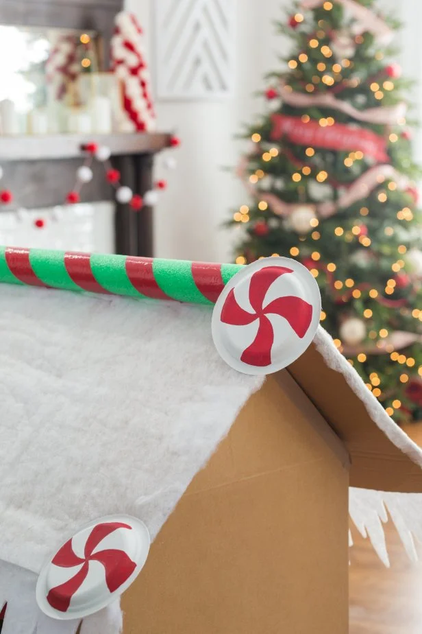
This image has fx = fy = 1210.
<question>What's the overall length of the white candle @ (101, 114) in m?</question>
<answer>0.12</answer>
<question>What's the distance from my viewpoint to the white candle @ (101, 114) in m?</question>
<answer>3.71</answer>
